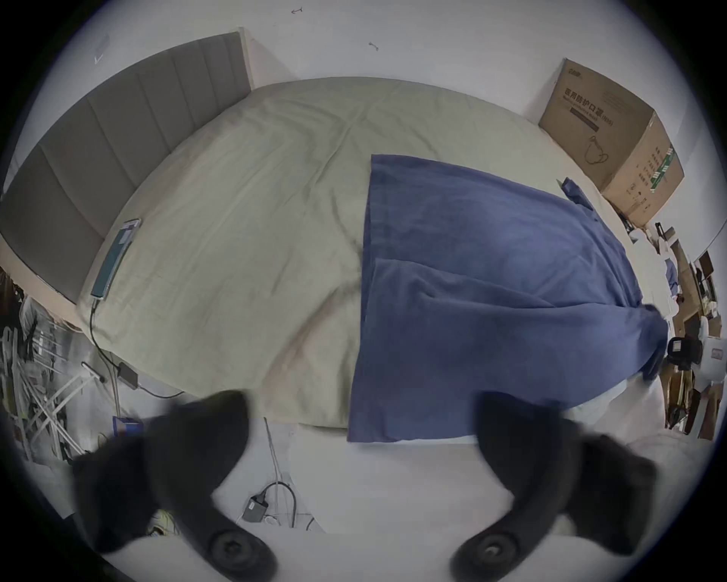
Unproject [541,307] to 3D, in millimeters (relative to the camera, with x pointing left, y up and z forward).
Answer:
(-202, -18, 190)

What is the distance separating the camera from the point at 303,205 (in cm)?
23.8

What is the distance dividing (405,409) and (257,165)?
0.380 m

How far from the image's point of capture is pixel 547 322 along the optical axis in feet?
0.591

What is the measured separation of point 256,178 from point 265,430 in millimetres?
316

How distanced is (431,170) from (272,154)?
0.859 ft

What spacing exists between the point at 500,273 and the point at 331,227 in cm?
19.2

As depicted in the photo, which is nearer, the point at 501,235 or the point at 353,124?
the point at 501,235

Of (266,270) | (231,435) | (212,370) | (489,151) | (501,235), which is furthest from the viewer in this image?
(489,151)

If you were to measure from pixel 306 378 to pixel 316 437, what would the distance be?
0.049m

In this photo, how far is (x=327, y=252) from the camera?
209 mm

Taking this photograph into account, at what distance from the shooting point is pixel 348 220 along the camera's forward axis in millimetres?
229

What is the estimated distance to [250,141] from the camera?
325 millimetres

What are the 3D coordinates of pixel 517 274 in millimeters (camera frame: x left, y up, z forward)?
(-178, 21, 209)

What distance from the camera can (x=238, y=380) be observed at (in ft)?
0.504

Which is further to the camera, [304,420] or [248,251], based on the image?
[248,251]

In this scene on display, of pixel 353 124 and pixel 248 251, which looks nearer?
pixel 248 251

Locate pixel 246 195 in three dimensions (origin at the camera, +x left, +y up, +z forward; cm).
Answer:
(16.1, 13.2, 24.8)

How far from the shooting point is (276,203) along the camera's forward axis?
0.240 m

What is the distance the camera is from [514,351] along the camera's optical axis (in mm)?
163

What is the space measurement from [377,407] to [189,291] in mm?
224

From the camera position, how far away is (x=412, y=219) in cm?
23.2

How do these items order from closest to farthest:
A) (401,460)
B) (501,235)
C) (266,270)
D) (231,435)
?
(231,435) < (401,460) < (266,270) < (501,235)
